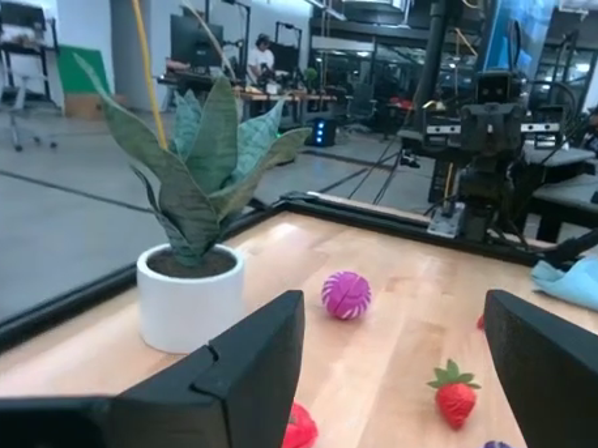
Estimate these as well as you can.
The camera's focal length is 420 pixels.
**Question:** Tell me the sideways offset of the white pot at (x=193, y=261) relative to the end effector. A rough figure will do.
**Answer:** 16 cm left

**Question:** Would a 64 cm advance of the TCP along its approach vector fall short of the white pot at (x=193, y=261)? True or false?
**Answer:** False

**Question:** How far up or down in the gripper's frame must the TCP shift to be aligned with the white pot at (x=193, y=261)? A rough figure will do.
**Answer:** 10 cm down

